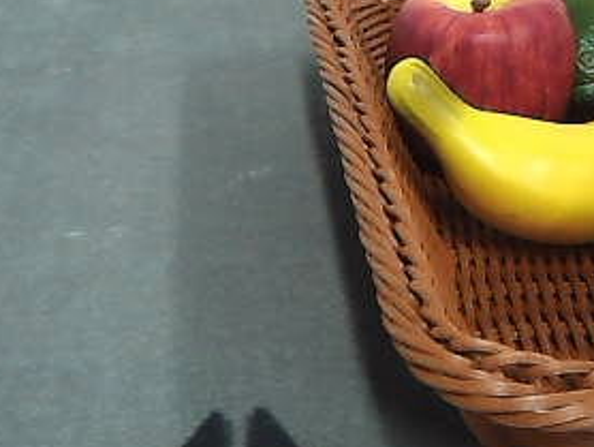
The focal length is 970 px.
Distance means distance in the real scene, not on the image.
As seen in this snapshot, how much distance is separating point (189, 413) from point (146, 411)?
0.013m

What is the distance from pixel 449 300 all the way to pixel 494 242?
0.139ft

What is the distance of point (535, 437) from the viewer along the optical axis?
23.5 cm

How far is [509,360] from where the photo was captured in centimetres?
21.5

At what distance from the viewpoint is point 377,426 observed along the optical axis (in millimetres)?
282

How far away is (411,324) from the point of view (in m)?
0.228

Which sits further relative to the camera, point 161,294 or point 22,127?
point 22,127

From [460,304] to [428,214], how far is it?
4.2cm

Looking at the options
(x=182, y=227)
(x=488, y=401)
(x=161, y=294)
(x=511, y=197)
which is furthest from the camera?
(x=182, y=227)

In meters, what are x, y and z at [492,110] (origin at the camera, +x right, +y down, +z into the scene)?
(0.068, -0.039, 0.340)

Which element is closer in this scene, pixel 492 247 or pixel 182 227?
pixel 492 247

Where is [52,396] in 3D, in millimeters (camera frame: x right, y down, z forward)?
(-74, 53, 292)

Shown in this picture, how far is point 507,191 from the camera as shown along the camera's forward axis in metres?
0.306

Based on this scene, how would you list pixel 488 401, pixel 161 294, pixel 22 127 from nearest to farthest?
pixel 488 401 < pixel 161 294 < pixel 22 127

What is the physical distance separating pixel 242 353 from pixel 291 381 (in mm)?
20

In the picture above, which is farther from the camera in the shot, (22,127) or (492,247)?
(22,127)

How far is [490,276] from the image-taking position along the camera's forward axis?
1.070 feet

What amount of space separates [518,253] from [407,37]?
0.284 ft

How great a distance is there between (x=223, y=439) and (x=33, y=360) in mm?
207

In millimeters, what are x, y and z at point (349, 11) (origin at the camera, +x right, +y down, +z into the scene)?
(22, -89, 409)

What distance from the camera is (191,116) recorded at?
1.459 feet

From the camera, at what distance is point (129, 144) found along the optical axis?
42.4 centimetres

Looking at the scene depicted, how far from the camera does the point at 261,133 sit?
43.0 centimetres
